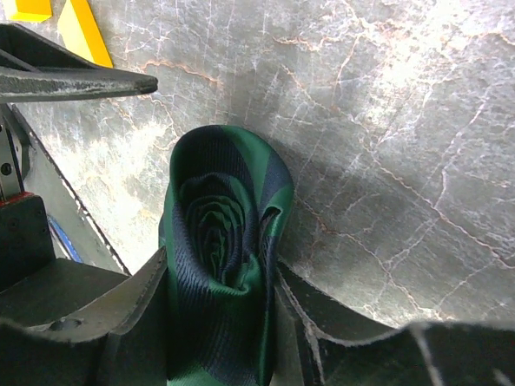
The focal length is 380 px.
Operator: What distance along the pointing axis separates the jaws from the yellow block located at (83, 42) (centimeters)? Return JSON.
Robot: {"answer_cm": 14.5}
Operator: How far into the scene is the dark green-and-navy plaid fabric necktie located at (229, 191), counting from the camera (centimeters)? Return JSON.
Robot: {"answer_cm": 14.6}
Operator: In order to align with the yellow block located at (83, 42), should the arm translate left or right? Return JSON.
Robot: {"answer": "left"}
